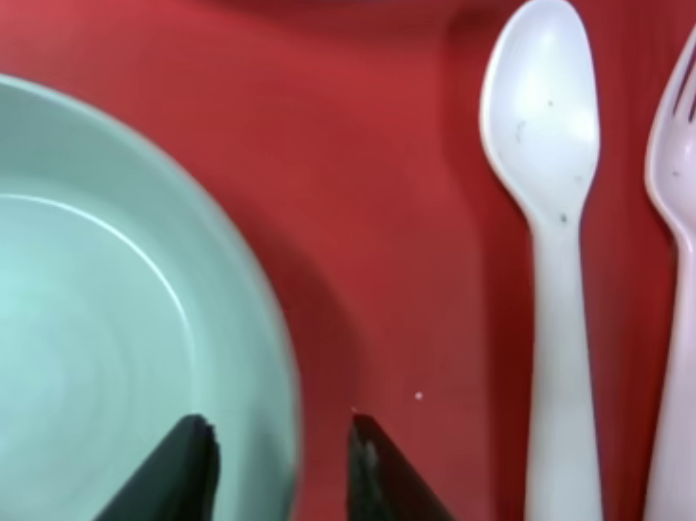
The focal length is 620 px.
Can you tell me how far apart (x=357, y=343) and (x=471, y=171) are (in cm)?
5.4

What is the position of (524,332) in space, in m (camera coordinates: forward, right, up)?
(0.168, 0.046, -0.019)

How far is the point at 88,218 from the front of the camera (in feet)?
0.38

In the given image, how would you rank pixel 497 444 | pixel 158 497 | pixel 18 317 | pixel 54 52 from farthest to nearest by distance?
pixel 497 444
pixel 54 52
pixel 18 317
pixel 158 497

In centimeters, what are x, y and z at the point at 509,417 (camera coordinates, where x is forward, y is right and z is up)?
(16.7, 4.1, -4.1)

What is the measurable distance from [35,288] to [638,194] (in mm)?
155

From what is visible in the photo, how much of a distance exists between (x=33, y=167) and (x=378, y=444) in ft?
0.26

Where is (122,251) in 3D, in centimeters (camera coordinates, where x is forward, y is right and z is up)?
(11.7, -4.4, 0.2)

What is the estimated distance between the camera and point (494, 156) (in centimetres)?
15.6

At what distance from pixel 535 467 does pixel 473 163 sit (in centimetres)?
7.9

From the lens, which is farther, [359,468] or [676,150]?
[676,150]

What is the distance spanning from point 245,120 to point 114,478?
0.09m

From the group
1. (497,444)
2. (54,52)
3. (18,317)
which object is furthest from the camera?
(497,444)

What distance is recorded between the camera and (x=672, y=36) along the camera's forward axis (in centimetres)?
18.1

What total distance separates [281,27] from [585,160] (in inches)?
3.32

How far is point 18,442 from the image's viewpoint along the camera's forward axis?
4.53 inches

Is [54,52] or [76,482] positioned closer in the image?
[76,482]

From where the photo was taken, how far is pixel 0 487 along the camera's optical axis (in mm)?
115

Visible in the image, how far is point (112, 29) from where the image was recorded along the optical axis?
143 millimetres

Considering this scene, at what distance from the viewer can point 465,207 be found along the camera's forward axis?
165 mm

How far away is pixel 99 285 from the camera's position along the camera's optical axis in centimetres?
11.7

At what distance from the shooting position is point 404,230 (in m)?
0.16

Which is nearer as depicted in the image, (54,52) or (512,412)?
(54,52)
